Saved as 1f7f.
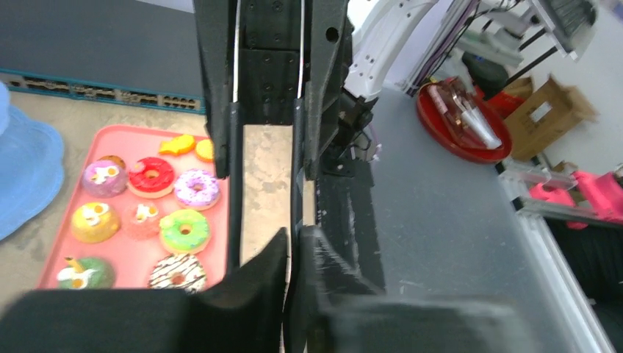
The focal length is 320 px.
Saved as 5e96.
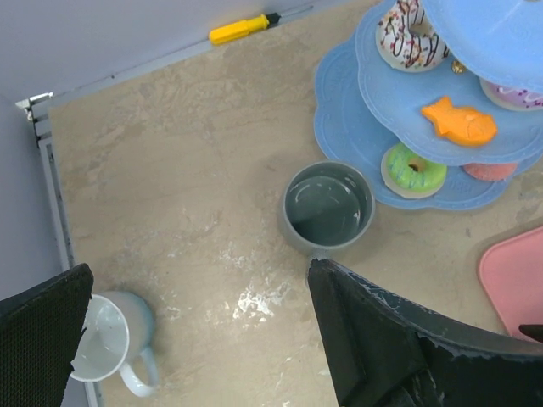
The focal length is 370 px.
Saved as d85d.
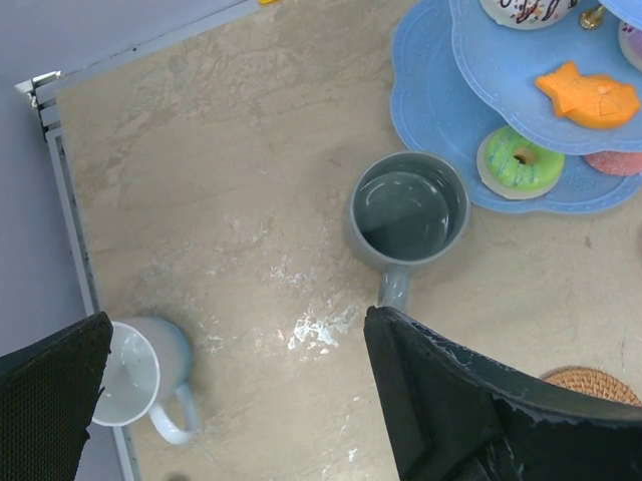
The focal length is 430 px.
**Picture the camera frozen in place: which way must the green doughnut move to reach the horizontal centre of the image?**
left

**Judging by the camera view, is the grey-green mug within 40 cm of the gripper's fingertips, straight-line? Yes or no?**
Yes.

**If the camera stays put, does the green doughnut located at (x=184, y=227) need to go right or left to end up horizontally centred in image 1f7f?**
right

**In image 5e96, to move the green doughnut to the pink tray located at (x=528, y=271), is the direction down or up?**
down

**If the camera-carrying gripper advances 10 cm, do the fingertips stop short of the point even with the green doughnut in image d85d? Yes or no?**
Yes.

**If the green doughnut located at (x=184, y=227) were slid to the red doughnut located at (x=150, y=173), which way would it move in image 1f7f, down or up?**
up

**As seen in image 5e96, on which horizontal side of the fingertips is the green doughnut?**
right

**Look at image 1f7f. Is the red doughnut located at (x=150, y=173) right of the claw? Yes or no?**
No.

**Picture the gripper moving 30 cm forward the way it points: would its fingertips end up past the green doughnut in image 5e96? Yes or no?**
Yes.

